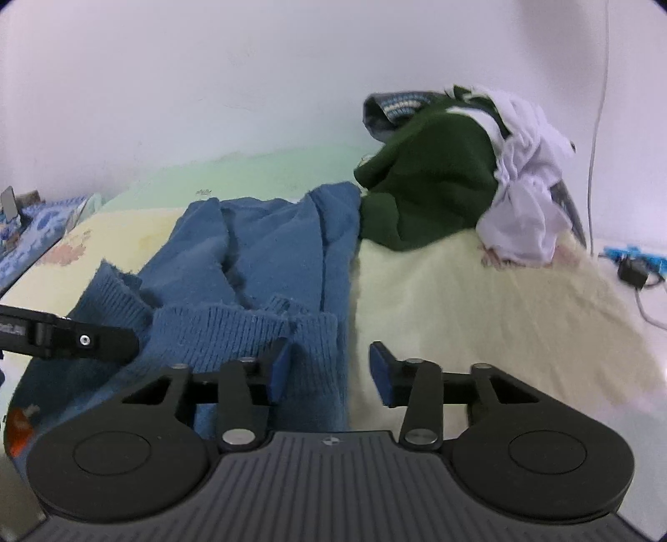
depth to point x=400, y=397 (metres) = 0.086
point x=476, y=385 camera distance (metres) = 0.073
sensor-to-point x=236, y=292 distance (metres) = 0.207
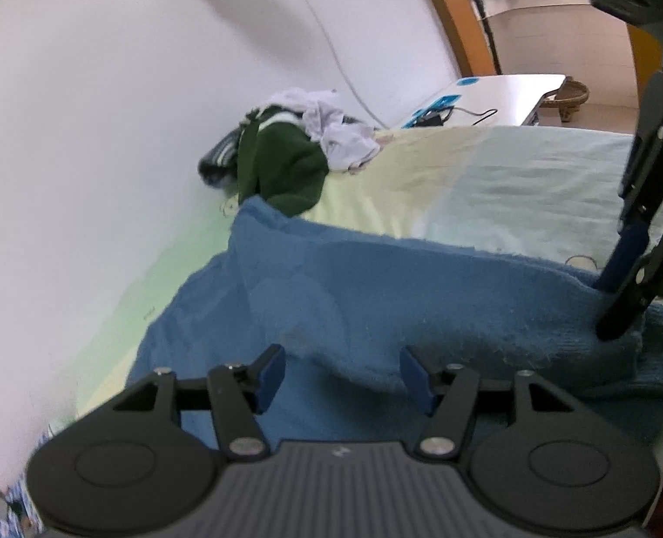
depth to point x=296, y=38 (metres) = 0.710
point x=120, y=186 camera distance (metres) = 0.553
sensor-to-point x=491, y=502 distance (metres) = 0.038
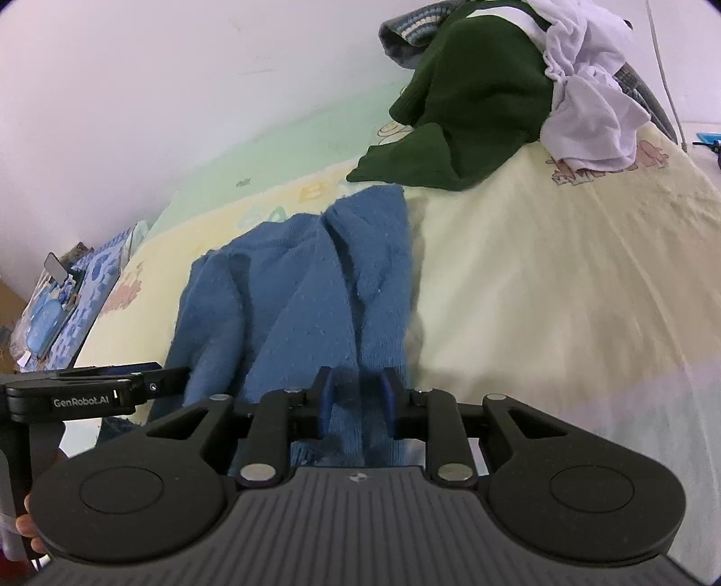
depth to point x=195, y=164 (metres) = 0.626
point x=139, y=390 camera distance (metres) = 0.161
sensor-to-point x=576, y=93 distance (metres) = 0.216
